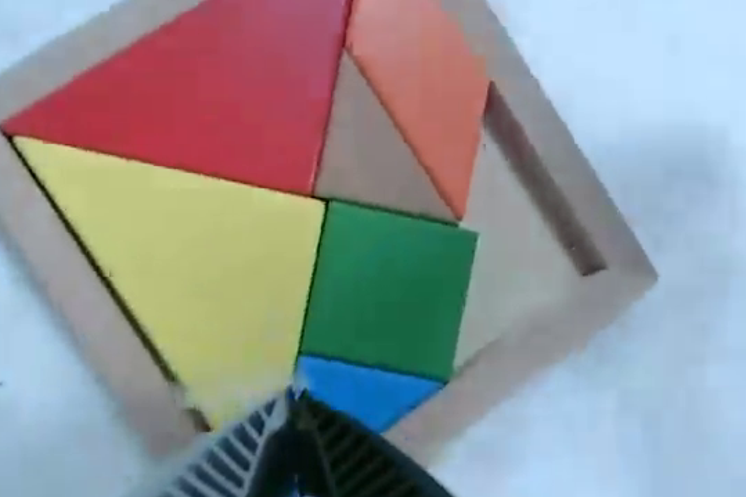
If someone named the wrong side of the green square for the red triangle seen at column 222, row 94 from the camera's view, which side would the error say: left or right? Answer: Right
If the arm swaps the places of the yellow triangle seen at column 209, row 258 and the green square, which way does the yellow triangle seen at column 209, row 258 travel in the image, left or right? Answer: Right
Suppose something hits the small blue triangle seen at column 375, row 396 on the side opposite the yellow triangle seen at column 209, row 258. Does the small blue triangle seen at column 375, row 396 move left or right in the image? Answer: Left
